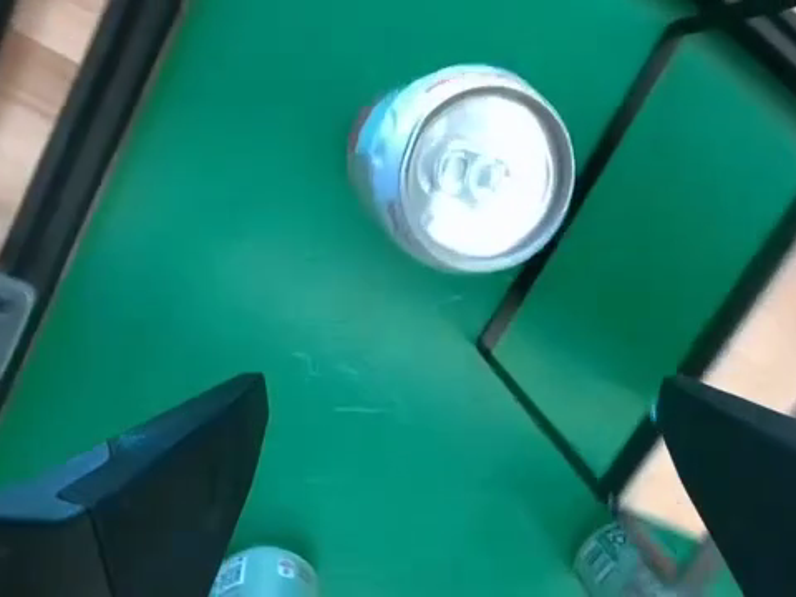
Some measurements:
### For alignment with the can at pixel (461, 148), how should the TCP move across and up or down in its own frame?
It's 0.003 m to the right and 0.045 m up in the gripper's frame.

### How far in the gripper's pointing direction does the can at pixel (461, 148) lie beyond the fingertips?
Something like 0.064 m.

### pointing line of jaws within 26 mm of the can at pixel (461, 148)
no

